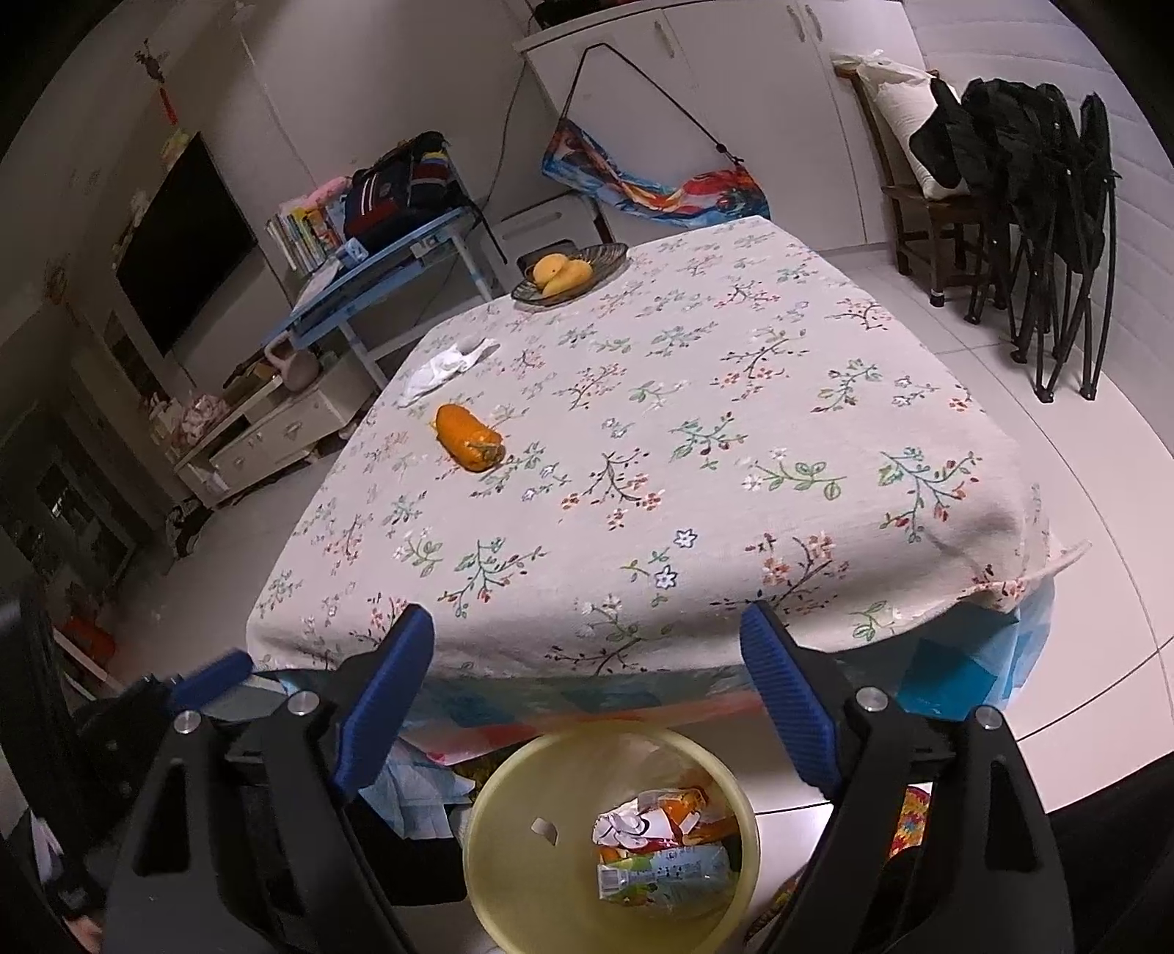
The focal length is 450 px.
Tell me how wide the orange wrapper is. Report lengths in inches.
1.2 inches
For this photo, is the blue desk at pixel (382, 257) or the orange wrapper closer to the camera?
the orange wrapper
Which is the far one, the flowered tablecloth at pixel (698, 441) or the crumpled white tissue?
the crumpled white tissue
